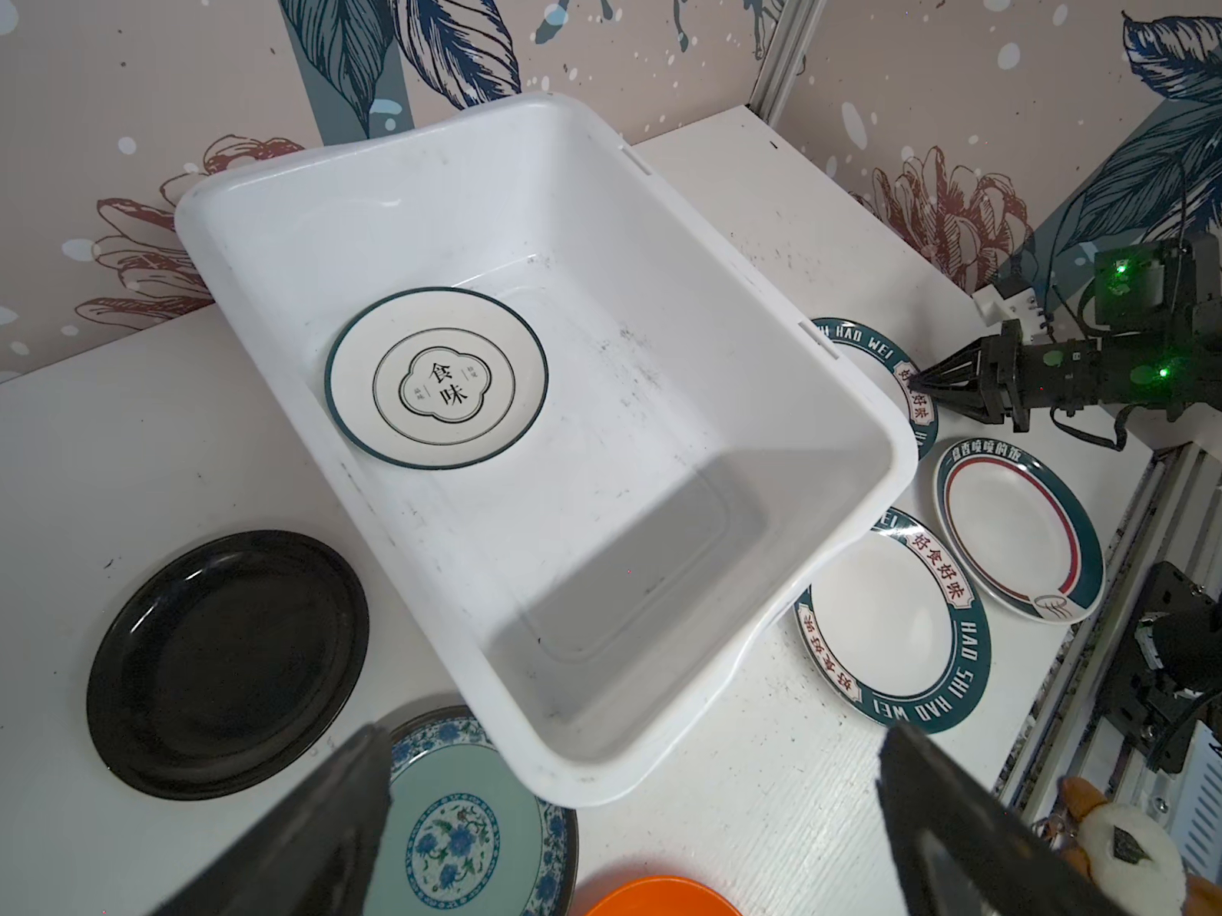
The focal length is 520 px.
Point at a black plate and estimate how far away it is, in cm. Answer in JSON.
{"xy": [230, 657], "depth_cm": 33.3}
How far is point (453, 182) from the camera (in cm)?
43.5
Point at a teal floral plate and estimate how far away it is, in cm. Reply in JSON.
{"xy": [476, 855], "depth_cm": 31.7}
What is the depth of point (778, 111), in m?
0.829
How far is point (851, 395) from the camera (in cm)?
36.4
